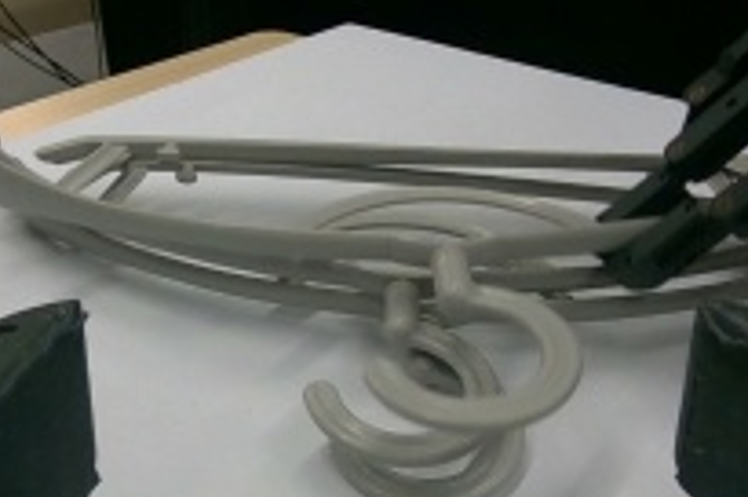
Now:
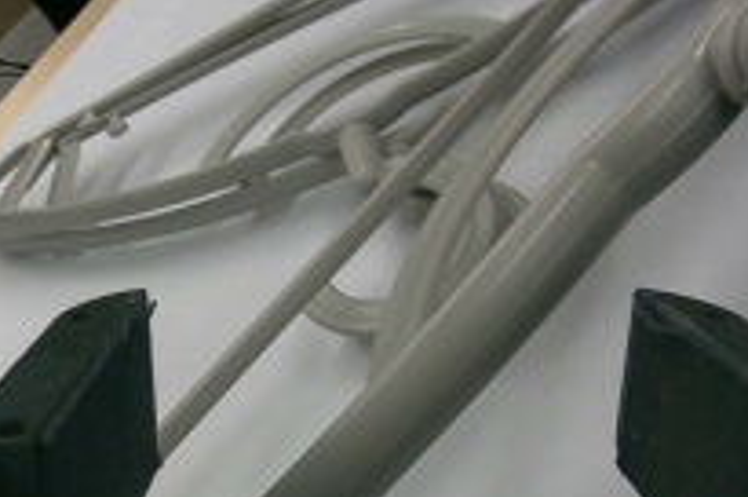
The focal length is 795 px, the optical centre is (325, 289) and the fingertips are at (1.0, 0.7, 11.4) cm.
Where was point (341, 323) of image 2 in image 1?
[331, 426]
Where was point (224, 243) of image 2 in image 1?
[233, 316]
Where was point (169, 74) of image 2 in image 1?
[251, 159]
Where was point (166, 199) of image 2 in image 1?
[207, 248]
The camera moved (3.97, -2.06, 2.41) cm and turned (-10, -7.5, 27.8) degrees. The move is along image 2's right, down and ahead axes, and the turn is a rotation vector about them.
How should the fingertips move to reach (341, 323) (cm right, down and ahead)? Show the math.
In image 1: (331, 426)
Lens distortion: small
Without the rotation = (331, 426) rotated by (10, 7.5, -27.8) degrees = (462, 248)
Parallax in x = 462 - 341 = 121 px
Pixels from centre = 462 - 325 = 137 px
Depth = (focal length · move right - pixels from centre · move ahead) / parallax = (795 · 3.97 - 137 · 2.41) / 121 = (3156.15 - 330.17) / 121 = 2825.98 / 121 = 23.4 cm
Right of the camera = (x - centre x) · depth / focal length = (341 - 325) · 23.4 / 795 = 0.5 cm
Down from the camera = (y - centre y) · depth / focal length = (323 - 289) · 23.4 / 795 = 1.0 cm
Offset = (right, down, depth) - fingertips = (0.5, 1.0, 23.4) - (1.0, 0.7, 11.4) = (-0.5, 0.3, 12.0) cm
Would closing now pinch that exact spot? no
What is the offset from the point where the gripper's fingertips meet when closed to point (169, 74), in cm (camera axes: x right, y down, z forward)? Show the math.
In image 1: (251, 159)
Lens distortion: small
Without the rotation = (251, 159) rotated by (10, 7.5, -27.8) degrees = (263, 45)
Parallax in x = 263 - 169 = 94 px
Pixels from centre = 263 - 325 = -62 px
Depth = (focal length · move right - pixels from centre · move ahead) / parallax = (795 · 3.97 - (-62) · 2.41) / 94 = (3156.15 - (-149.42)) / 94 = 3305.57 / 94 = 35.2 cm
Right of the camera = (x - centre x) · depth / focal length = (169 - 325) · 35.2 / 795 = -6.9 cm
Down from the camera = (y - centre y) · depth / focal length = (74 - 289) · 35.2 / 795 = -9.5 cm
Offset = (right, down, depth) - fingertips = (-6.9, -9.5, 35.2) - (1.0, 0.7, 11.4) = (-7.9, -10.2, 23.8) cm
Would closing now pinch that exact spot? no
